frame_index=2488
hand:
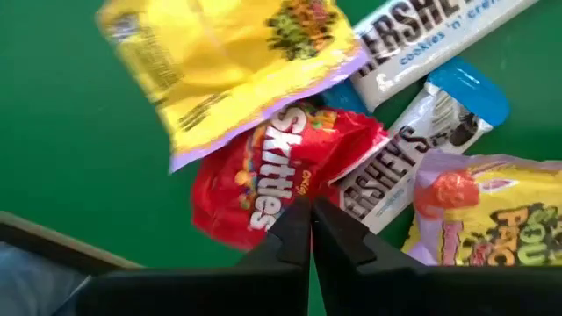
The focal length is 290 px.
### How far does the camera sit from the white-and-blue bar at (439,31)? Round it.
I'd say 9 centimetres.

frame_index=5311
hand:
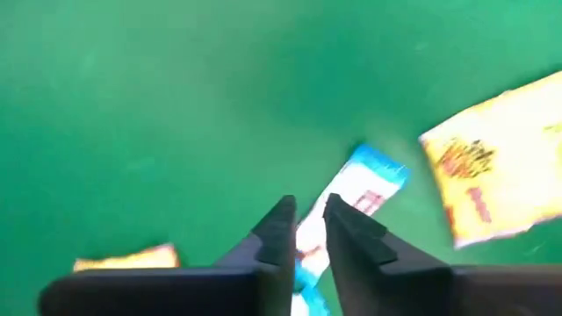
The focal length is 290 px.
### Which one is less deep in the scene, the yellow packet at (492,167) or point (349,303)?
The nearer one is point (349,303).

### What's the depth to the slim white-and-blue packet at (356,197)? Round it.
15 centimetres or so.

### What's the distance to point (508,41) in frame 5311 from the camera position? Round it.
Point (508,41) in frame 5311 sits about 12 centimetres away.

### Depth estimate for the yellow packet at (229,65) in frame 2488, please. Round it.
About 10 centimetres from the camera.

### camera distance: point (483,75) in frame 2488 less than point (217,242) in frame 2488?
Yes

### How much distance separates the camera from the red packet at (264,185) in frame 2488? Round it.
11 centimetres.

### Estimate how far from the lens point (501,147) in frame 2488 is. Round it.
Around 11 centimetres.

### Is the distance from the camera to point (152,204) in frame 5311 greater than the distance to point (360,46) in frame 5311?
Yes

